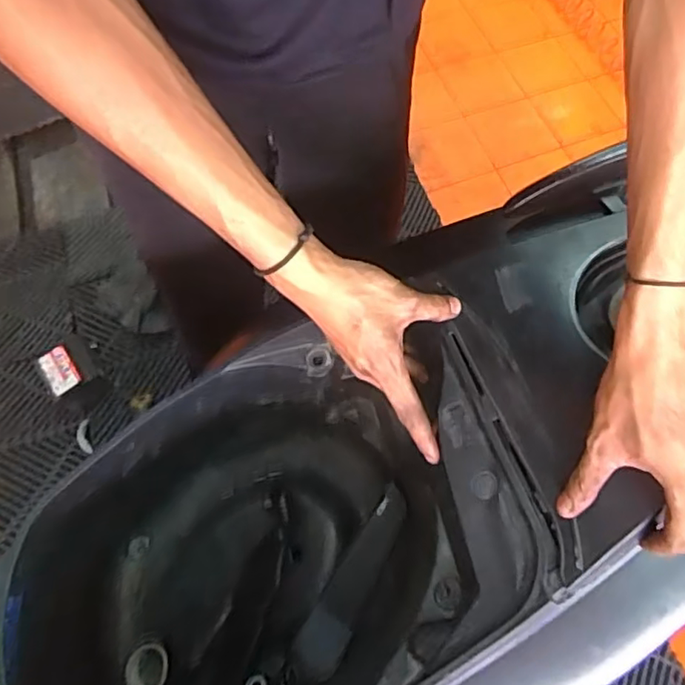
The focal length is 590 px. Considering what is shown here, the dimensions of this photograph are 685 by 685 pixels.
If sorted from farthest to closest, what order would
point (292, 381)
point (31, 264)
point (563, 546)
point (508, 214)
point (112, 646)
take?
point (31, 264) → point (112, 646) → point (292, 381) → point (508, 214) → point (563, 546)

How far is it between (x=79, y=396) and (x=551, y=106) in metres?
1.289

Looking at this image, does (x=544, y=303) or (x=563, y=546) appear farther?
(x=544, y=303)

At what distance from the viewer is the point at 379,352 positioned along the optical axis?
1.436ft

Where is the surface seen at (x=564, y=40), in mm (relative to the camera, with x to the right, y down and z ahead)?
(648, -880, 1517)

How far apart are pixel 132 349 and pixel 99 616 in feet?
2.179

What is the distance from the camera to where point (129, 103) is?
348mm

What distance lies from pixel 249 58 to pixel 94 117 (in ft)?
0.523

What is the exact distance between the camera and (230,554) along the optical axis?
0.682 meters

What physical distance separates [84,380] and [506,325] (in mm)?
1020

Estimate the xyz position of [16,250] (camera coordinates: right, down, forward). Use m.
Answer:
(-0.685, -0.222, 1.448)

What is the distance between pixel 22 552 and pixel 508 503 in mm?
396

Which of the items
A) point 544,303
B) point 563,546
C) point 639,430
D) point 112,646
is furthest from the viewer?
point 112,646

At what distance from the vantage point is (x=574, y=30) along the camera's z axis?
4.957 ft

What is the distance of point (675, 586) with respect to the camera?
411mm

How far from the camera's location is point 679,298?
0.318 meters

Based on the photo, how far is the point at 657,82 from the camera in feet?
0.938

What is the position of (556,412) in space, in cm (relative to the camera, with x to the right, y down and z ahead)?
(16.2, 5.0, 43.1)

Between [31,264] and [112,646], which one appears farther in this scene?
[31,264]

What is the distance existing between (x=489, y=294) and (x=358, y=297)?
0.397 ft

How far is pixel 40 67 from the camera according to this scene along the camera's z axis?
326 millimetres

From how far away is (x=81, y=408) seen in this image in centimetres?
128.2

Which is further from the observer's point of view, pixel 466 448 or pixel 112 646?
pixel 112 646
